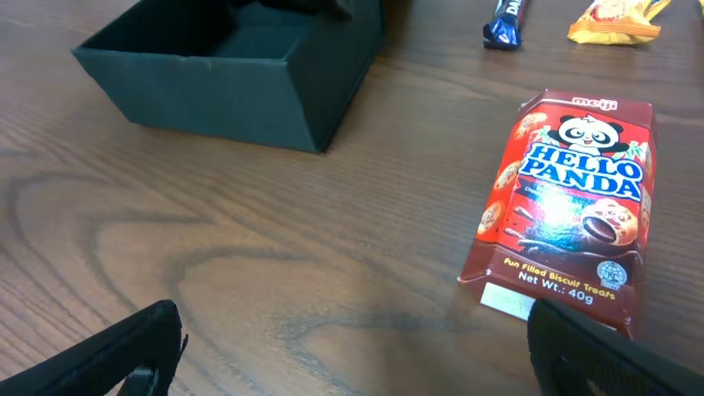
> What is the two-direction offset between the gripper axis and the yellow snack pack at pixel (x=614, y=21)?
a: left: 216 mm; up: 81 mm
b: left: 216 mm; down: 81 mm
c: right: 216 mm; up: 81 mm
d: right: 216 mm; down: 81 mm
c: right: 216 mm; up: 81 mm
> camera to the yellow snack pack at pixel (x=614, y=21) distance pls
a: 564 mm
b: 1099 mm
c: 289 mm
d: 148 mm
c: 289 mm
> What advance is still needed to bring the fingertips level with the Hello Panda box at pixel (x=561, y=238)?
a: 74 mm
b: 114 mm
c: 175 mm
a: 74 mm
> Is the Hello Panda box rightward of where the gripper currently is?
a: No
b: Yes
b: Yes
